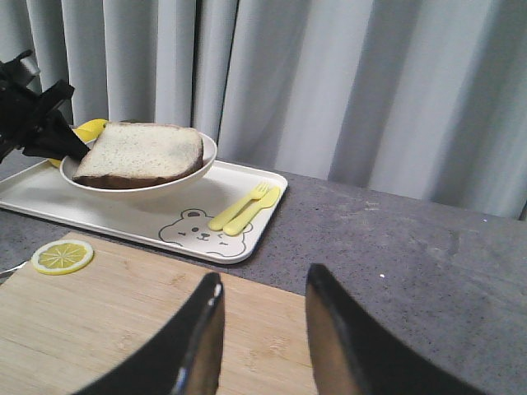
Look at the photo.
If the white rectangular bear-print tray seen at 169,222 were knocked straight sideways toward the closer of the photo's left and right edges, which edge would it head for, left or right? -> left
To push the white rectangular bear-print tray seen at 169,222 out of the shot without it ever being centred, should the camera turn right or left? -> right
